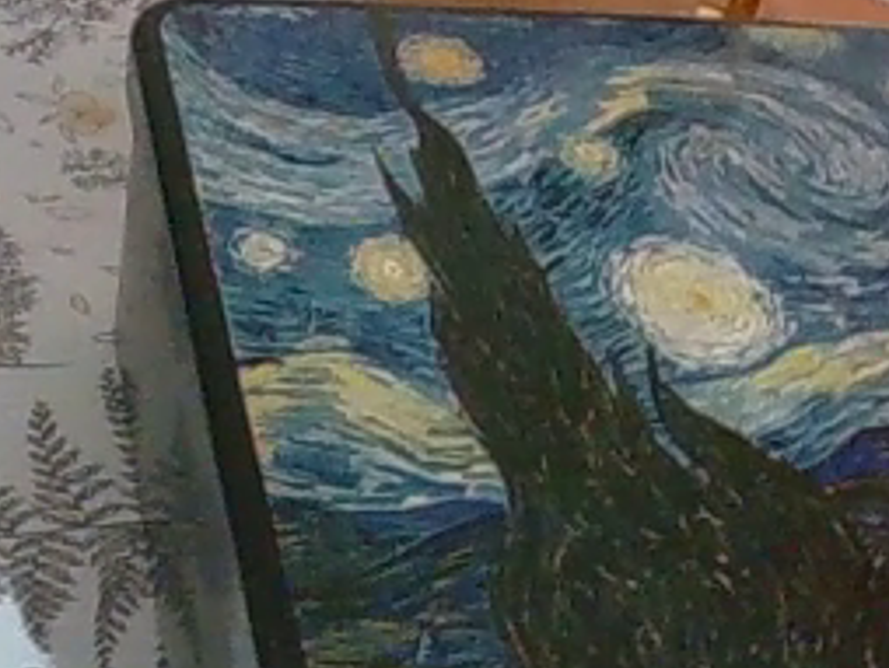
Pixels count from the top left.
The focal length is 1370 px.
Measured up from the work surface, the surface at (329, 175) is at 8.5 cm.
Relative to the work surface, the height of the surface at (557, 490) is 8.5 cm.
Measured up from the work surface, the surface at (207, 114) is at 8.5 cm.
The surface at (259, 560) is 8.5 cm above the work surface.
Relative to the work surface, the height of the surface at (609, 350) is 8.5 cm.
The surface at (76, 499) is 0.0 cm above the work surface.
